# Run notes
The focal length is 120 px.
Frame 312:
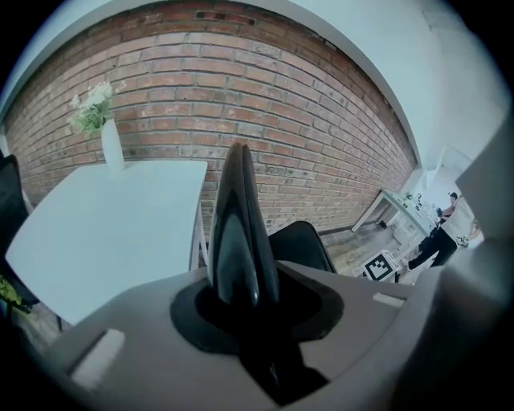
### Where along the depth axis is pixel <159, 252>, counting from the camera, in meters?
Approximately 0.173 m.

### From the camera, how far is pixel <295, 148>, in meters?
Pixel <295, 148> sits about 0.582 m away.

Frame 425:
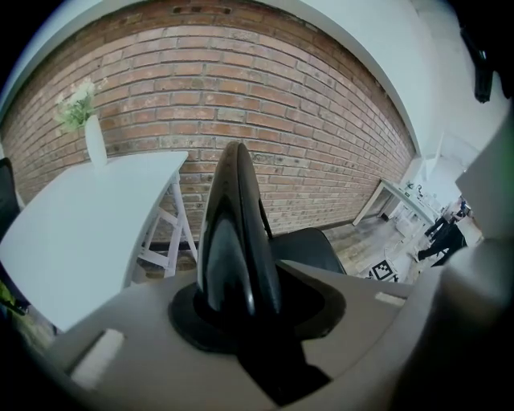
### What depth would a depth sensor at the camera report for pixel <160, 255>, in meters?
Roughly 0.272 m.

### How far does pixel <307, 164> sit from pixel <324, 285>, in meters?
Approximately 0.736 m.

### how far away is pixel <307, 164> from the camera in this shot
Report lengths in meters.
It's about 0.685 m away.

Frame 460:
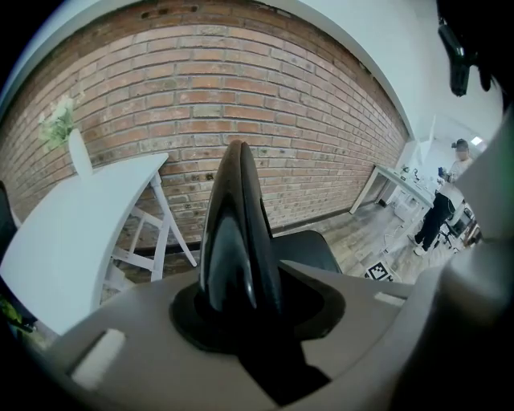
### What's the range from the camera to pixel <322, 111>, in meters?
Its depth is about 0.533 m.

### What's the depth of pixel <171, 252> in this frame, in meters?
Somewhere near 0.802 m.

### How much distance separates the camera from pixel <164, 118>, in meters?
It's 0.348 m away.

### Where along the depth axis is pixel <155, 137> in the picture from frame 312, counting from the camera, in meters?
It's 0.380 m away.

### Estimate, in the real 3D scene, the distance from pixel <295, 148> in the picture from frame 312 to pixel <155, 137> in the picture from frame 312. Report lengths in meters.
It's about 0.652 m.

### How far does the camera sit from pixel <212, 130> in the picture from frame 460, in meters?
0.449 m.

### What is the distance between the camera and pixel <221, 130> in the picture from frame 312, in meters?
0.449 m, roughly.

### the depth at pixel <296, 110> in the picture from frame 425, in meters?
It's 0.471 m away.

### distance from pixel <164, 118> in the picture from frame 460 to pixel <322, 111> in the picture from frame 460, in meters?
Straight line: 0.770 m.

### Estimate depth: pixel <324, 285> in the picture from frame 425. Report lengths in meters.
I'd say 0.060 m.

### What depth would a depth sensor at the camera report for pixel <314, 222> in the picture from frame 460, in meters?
Somewhere near 1.263 m.

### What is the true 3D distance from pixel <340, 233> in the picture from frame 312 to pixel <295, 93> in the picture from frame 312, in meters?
Close to 1.679 m.

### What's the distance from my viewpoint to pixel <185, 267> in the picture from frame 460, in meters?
Close to 0.751 m.

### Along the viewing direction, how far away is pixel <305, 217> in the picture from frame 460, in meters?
Roughly 1.152 m.

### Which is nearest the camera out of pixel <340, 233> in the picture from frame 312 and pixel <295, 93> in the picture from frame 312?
Pixel <295, 93> in the picture from frame 312, it seems.

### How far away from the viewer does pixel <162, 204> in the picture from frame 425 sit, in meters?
0.572 m from the camera.

